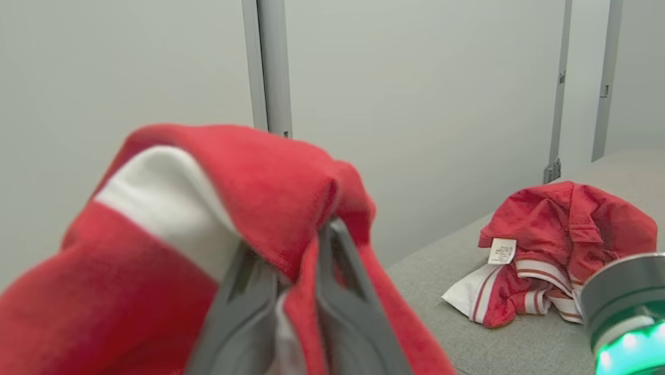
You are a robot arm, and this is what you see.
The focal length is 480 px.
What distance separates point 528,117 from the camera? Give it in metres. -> 1.355 metres.
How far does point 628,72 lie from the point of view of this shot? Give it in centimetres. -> 126.2 centimetres.
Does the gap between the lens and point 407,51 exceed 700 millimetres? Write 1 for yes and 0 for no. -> 1
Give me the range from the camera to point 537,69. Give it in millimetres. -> 1331 millimetres.
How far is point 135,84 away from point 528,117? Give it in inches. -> 43.5 inches.
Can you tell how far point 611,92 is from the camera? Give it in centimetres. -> 130.5 centimetres.
